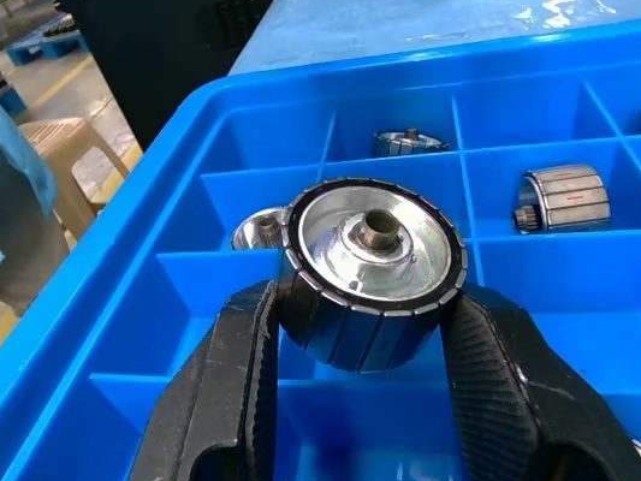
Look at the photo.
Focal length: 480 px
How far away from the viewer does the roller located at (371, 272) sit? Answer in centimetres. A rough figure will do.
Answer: 9
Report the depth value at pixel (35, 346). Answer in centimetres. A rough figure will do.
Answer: 11
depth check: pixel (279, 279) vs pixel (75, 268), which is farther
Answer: pixel (75, 268)
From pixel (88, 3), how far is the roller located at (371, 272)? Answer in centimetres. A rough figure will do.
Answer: 92
